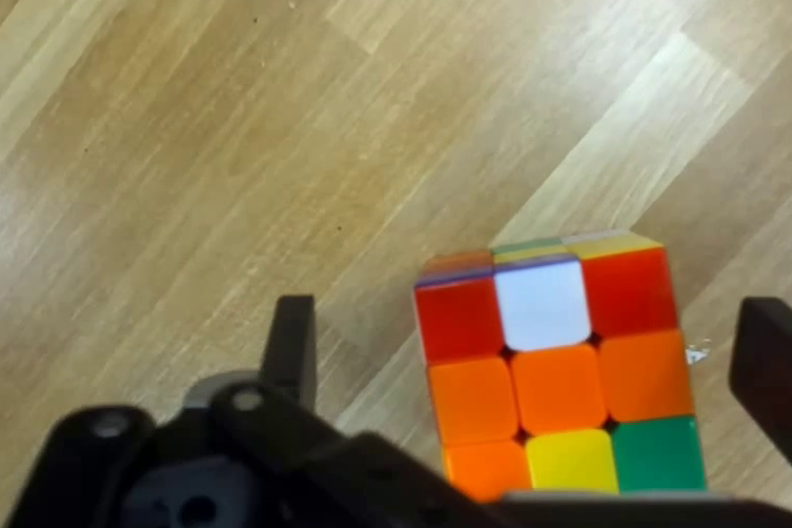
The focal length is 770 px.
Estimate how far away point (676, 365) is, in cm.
15.2
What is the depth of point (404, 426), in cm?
22.6
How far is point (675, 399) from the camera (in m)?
0.15
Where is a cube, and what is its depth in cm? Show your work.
Location: (545, 312)
Edges: (431, 395), (684, 353)
Size in the image = √((684 - 431)² + (395 - 353)²) = 256 px
Actual size ≈ 5.0 cm
Distance = focal length · actual size / size in the image = 770 · 5.0 / 256 = 15.0 cm
